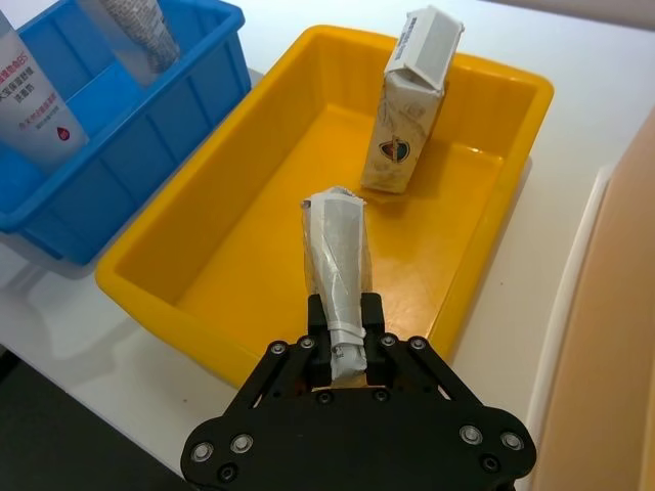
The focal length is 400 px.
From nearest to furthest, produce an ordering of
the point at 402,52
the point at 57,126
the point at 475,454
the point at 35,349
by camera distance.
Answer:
the point at 475,454 < the point at 402,52 < the point at 35,349 < the point at 57,126

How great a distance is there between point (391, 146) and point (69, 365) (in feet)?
0.823

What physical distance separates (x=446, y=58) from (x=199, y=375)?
0.235 m

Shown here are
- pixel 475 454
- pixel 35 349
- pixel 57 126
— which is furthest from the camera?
pixel 57 126

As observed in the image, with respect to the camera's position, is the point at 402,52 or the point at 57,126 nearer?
the point at 402,52

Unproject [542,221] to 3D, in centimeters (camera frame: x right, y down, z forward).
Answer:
(15.0, -1.6, 28.0)

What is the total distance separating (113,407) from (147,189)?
0.161 m

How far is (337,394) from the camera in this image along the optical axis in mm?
118

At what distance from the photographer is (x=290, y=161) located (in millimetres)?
325

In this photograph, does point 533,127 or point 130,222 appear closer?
point 533,127

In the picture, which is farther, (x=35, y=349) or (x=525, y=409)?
(x=35, y=349)

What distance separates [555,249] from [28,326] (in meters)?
0.365

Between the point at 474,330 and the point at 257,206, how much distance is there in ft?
0.577

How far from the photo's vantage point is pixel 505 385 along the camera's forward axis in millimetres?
231

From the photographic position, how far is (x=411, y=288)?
10.24 inches

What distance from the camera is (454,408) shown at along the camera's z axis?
0.368ft

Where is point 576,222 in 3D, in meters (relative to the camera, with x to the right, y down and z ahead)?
(0.172, -0.015, 0.277)

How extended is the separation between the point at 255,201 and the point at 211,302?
3.28 inches

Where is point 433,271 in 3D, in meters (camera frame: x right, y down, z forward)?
(0.068, 0.018, 0.265)

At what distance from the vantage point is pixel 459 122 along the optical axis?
0.295 metres

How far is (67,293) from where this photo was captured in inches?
11.23

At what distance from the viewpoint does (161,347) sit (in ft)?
0.856

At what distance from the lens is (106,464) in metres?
0.875
